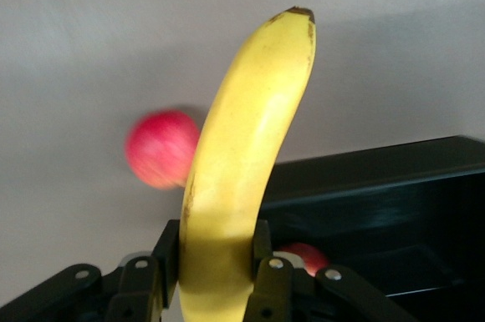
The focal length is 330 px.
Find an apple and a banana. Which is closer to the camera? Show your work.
Apple: at (160, 146), depth ≈ 29.8 cm
Banana: at (253, 108), depth ≈ 12.8 cm
Comparison: 12.8 < 29.8
Answer: banana
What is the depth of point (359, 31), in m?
0.345
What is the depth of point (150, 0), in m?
0.327
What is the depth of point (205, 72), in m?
0.350
